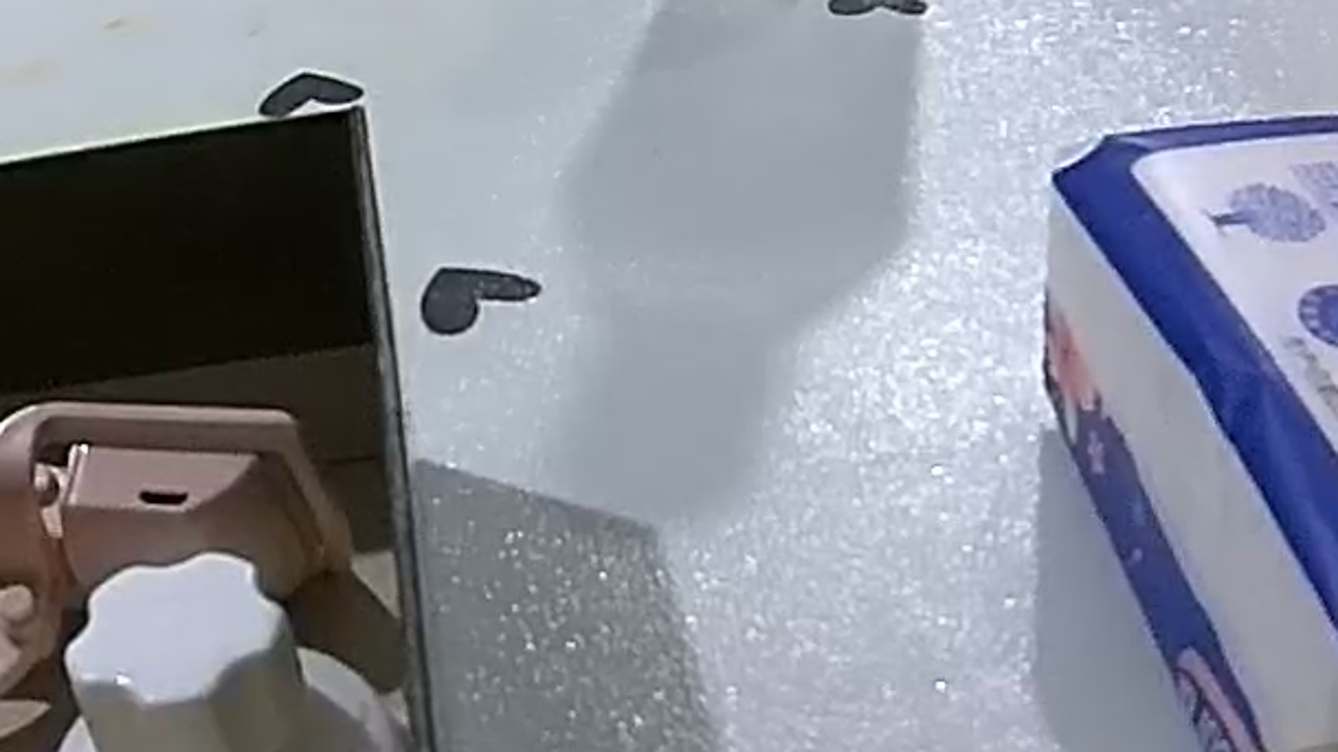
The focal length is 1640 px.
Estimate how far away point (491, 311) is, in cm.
32.4
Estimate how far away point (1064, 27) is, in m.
0.402
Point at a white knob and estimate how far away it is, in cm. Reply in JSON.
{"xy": [187, 673], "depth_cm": 19.5}
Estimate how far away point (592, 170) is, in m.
0.365
